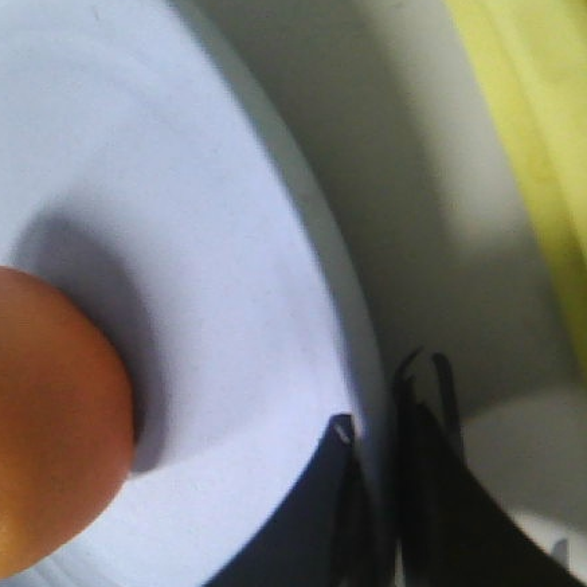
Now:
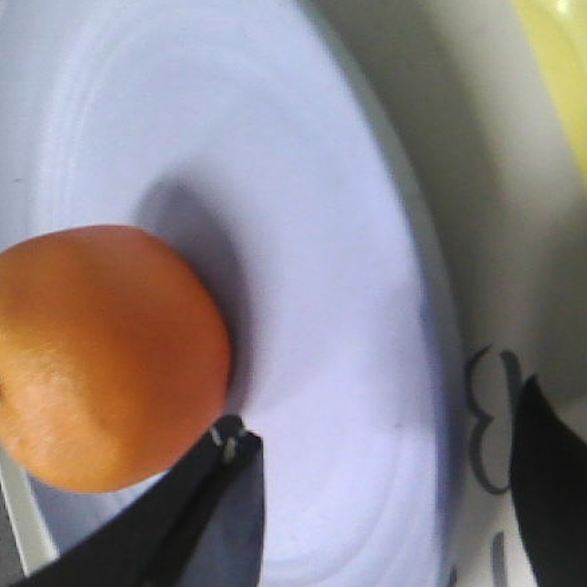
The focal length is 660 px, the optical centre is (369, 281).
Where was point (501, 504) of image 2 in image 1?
hidden
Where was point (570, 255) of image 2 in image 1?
[500, 248]
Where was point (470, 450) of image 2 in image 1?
hidden
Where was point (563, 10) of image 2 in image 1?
out of view
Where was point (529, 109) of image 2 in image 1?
[455, 88]
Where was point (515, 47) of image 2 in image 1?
[438, 19]
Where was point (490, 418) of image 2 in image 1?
hidden
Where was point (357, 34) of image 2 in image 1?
[277, 8]
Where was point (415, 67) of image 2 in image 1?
[337, 44]
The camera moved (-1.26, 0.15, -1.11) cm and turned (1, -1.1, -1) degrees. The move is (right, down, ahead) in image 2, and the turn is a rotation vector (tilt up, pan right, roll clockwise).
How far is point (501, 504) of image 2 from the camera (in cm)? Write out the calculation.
In image 1: hidden, so can't triangulate
Depth by eye: about 14.2 cm
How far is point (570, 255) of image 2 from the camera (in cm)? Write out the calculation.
In image 1: (500, 248)
Lens distortion: small
With the camera's turn undone = (500, 248) rotated by (-1, 1.1, 1) degrees = (514, 262)
Disparity in x = 514 - 570 = -56 px
Pixels from centre = 514 - 369 = 145 px
Depth = (focal length * move right - pixels from centre * move ahead) / disparity = (660 * (-1.26) - 145 * (-1.11)) / (-56) = (-831.6 - (-160.95)) / (-56) = -670.65 / (-56) = 12.0 cm
